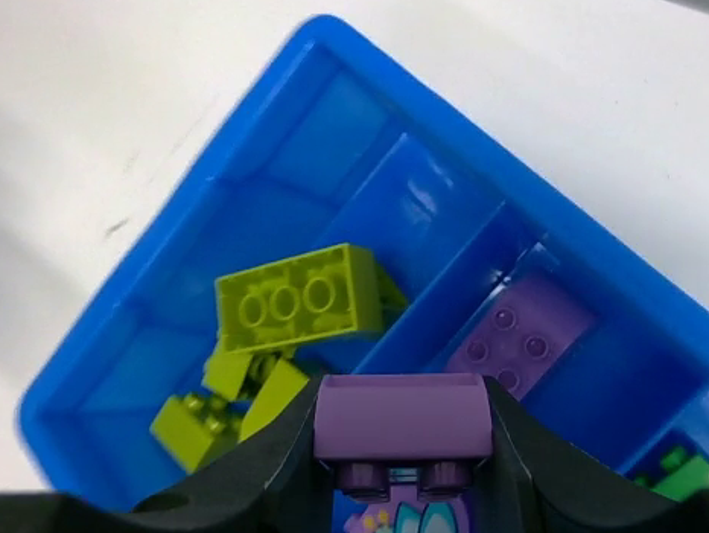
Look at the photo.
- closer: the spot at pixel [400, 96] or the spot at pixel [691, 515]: spot at pixel [691, 515]
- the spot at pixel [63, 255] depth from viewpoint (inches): 14.6
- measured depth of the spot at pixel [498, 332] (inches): 8.7
